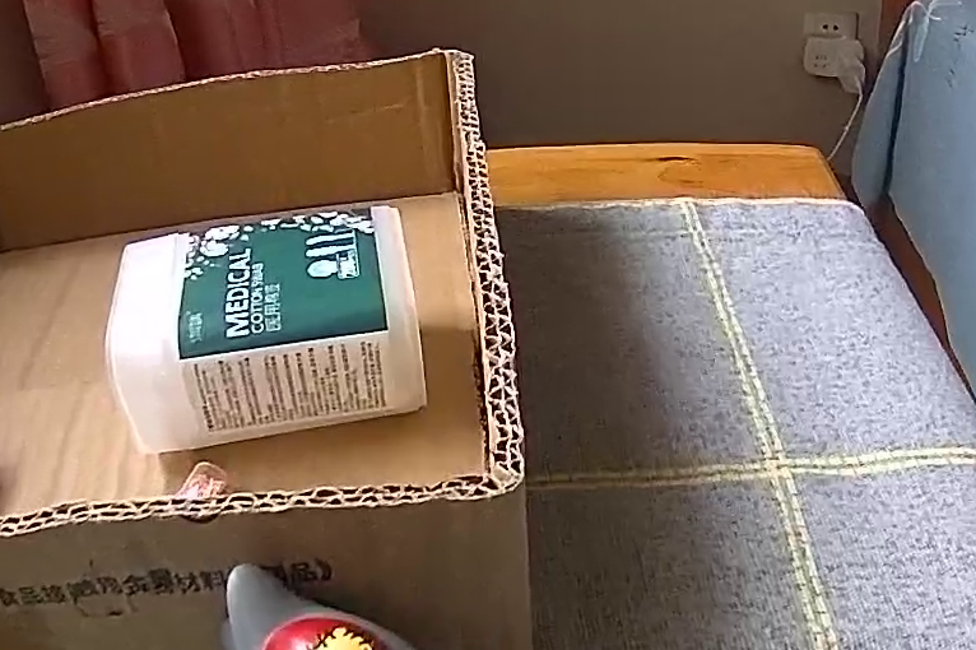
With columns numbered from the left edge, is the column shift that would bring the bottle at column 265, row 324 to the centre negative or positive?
positive
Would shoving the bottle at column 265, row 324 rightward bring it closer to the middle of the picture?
yes
